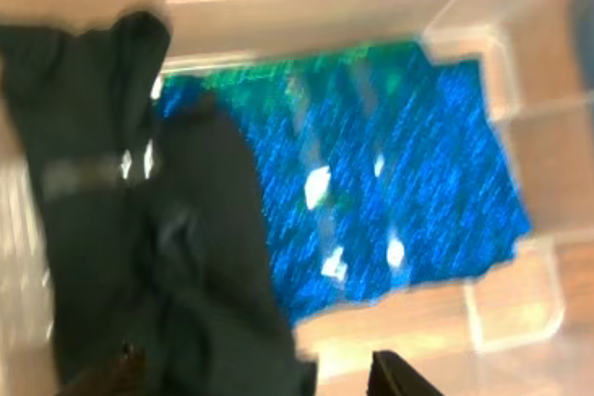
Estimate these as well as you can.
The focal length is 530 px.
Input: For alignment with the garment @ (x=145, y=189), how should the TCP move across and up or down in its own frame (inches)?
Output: Left: 2.2 in; down: 1.9 in.
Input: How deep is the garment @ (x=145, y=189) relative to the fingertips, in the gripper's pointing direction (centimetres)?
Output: Approximately 17.2 cm.
